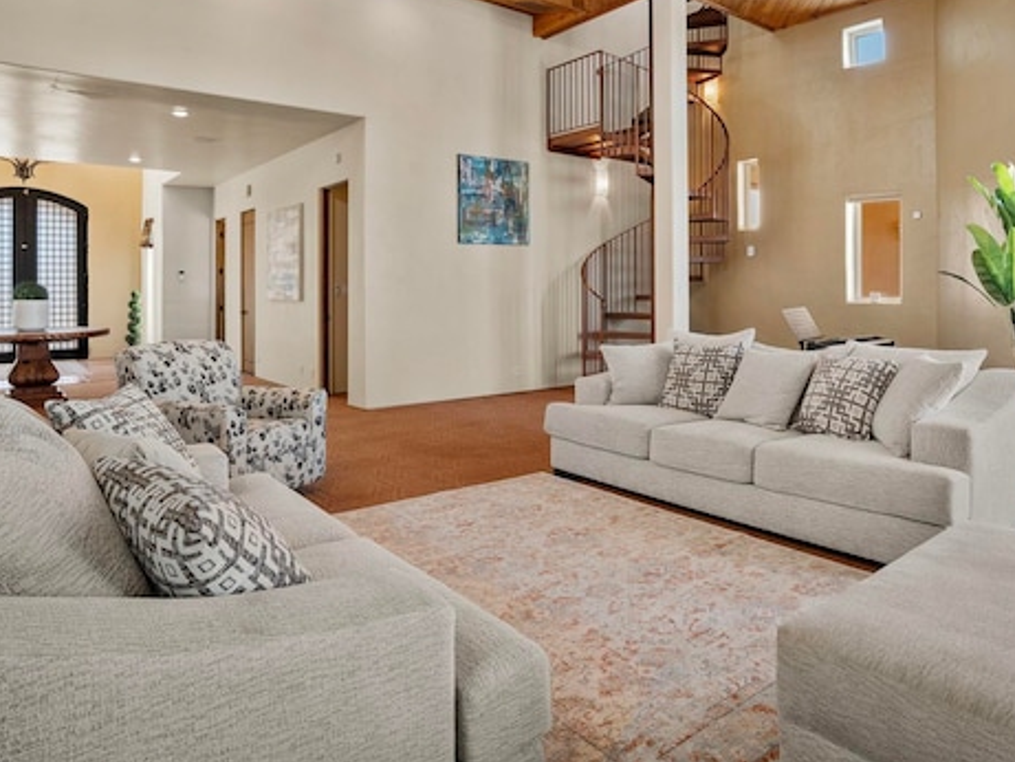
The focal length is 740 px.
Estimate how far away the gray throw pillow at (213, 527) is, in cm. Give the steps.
Edge pixels: (92, 464), (309, 578)
True size ~ 44.5 cm
Size in the image = sqrt((309 - 92)**2 + (578 - 464)**2) = 245 px
Depth = focal length * true size / size in the image = 740 * 44.5 / 245 = 134.4 cm
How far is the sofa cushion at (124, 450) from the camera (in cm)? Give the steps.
Edge pixels: (63, 434), (201, 475)
True size ~ 36.0 cm
Size in the image = sqrt((201 - 63)**2 + (475 - 434)**2) = 144 px
Depth = focal length * true size / size in the image = 740 * 36.0 / 144 = 185.0 cm
